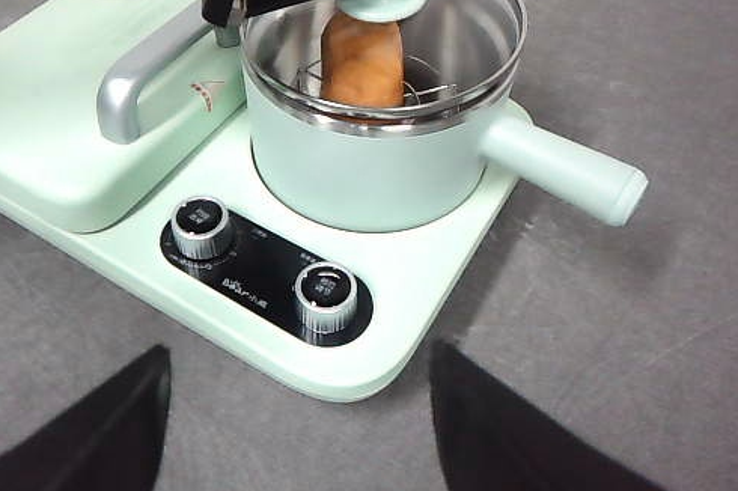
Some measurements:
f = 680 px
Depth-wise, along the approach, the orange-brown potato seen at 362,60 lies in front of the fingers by 273 mm.
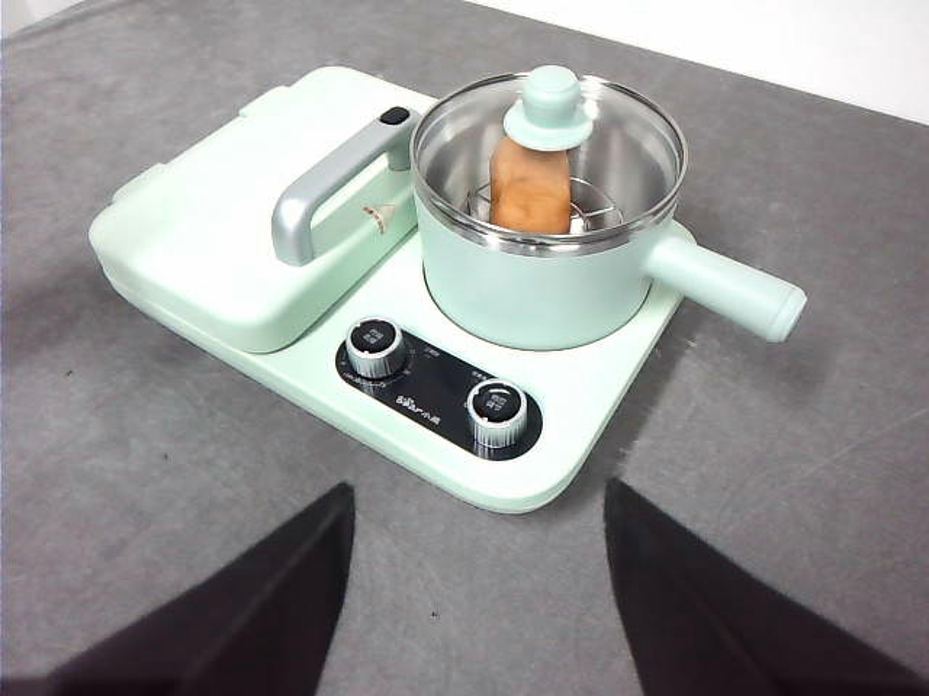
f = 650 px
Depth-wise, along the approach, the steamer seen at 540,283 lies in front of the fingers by 236 mm.
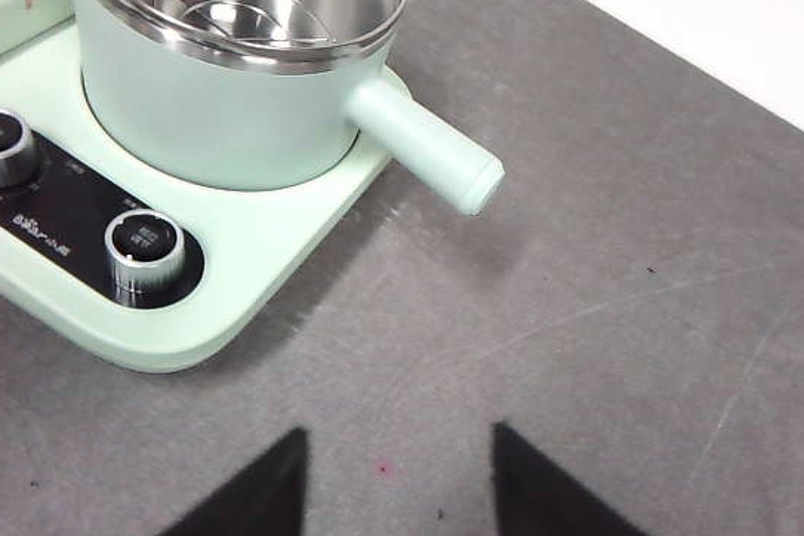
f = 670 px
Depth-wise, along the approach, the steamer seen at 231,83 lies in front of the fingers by 195 mm.
